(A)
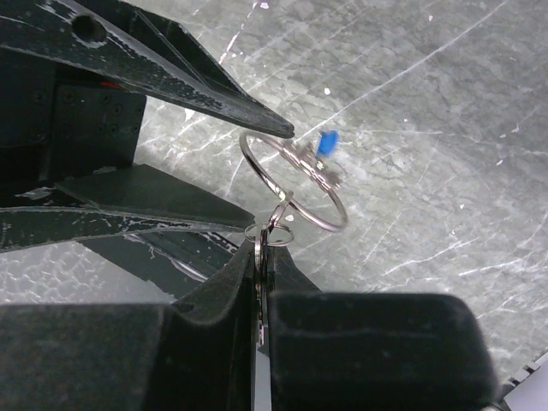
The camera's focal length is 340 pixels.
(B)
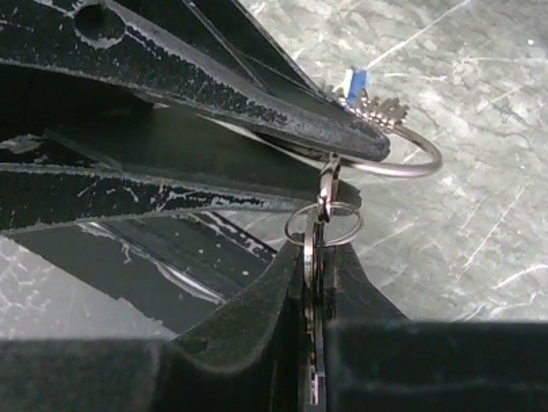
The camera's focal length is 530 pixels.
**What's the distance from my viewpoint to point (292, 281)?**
11.1 centimeters

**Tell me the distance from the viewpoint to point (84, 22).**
10.6 centimeters

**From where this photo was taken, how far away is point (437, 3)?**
36.2 centimeters

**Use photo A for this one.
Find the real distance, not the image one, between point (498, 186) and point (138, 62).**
43.9 centimeters

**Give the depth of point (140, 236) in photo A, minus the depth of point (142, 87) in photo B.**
32.2 centimeters

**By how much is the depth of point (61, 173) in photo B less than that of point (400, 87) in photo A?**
25.6 centimeters

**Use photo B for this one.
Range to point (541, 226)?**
41.3 centimeters

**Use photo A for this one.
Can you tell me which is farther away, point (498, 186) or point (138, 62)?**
point (498, 186)

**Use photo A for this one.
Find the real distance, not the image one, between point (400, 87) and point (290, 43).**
13.3 centimeters

